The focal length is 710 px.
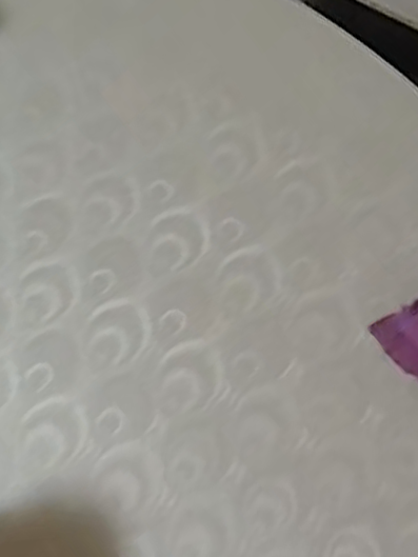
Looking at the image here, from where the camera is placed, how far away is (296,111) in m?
0.633

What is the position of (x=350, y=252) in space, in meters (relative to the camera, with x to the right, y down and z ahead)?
(0.117, -0.021, 0.599)

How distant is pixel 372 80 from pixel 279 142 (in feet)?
0.327

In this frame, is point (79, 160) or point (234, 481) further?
point (79, 160)

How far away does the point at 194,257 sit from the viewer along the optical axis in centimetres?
59.5

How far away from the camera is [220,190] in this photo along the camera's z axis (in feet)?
1.997

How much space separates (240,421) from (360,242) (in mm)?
182

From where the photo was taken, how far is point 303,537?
21.03 inches

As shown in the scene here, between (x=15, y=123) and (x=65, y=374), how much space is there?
0.229 m

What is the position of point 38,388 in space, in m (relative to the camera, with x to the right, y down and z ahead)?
(-0.138, 0.089, 0.564)

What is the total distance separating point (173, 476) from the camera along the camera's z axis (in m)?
0.544

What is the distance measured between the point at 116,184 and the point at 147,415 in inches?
7.88

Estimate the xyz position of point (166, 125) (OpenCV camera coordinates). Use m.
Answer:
(-0.037, -0.132, 0.625)

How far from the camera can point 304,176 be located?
0.615 meters

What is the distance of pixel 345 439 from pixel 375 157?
24.2 centimetres

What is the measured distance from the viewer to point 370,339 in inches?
22.59

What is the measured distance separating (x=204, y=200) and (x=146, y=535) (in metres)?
0.276

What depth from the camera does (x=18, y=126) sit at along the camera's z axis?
2.053 ft

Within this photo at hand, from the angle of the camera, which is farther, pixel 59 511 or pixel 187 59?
pixel 187 59

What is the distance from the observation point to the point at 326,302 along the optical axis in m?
0.583

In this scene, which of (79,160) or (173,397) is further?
(79,160)
